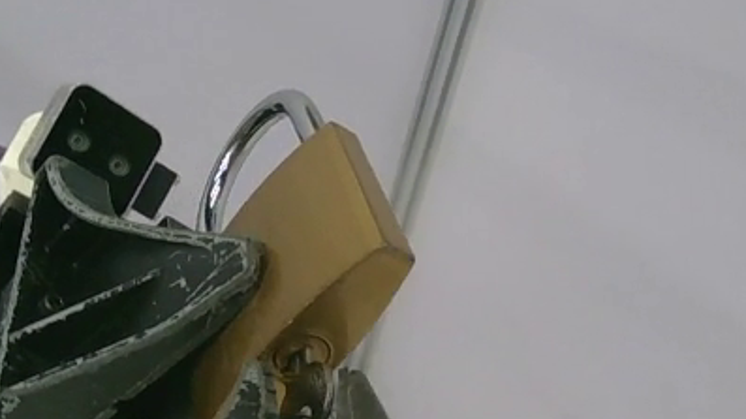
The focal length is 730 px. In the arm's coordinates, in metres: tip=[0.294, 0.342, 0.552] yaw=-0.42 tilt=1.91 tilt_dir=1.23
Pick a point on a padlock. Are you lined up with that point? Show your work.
Padlock: pixel (341, 258)
Going straight down, the gripper lands at: (313, 382)
Offset right in the image: about 0.000 m
Offset up in the image: about 0.004 m
Image right, in the arm's axes = (cos(yaw), sin(yaw)) = (cos(-0.42), sin(-0.42)) = (0.913, -0.408)
Image up, in the arm's axes = (-sin(yaw), cos(yaw)) = (0.408, 0.913)
Move = offset right * image right + offset up * image up = 0.000 * (0.913, -0.408) + 0.004 * (0.408, 0.913) = (0.002, 0.004) m
Goal = tip + move = (0.294, 0.342) + (0.002, 0.004) = (0.296, 0.346) m
Length of the move = sqrt(0.002^2 + 0.004^2) = 0.004 m
Lined up (within 0.02 m)? 0.004 < 0.02, so yes
